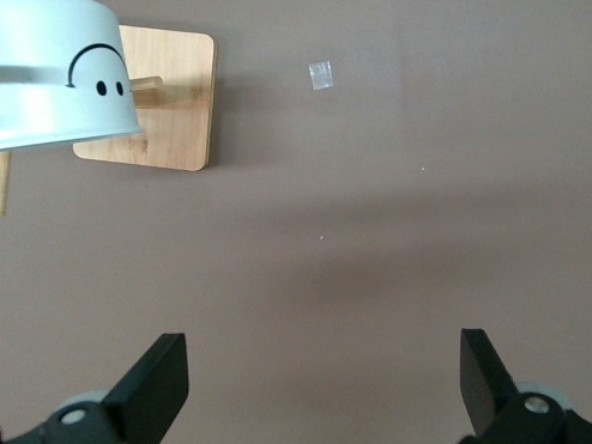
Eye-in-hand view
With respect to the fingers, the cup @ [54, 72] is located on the left.
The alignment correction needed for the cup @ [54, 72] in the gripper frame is 0.17 m left and 0.11 m up.
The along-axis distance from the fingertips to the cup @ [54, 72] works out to 0.11 m.
